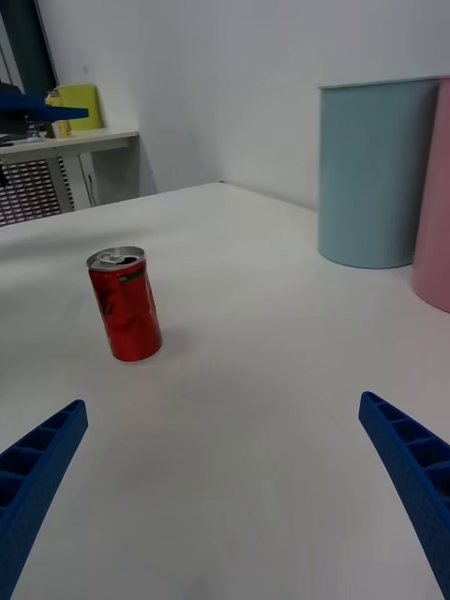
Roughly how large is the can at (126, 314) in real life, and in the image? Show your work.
Real size ~ 11.0 cm
Opposite edges: (113, 247), (136, 360)
Apparent size = sqrt((136 - 113)**2 + (360 - 247)**2) = 115 px
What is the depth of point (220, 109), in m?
0.976
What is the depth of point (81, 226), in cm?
79.8
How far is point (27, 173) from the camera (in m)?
2.948
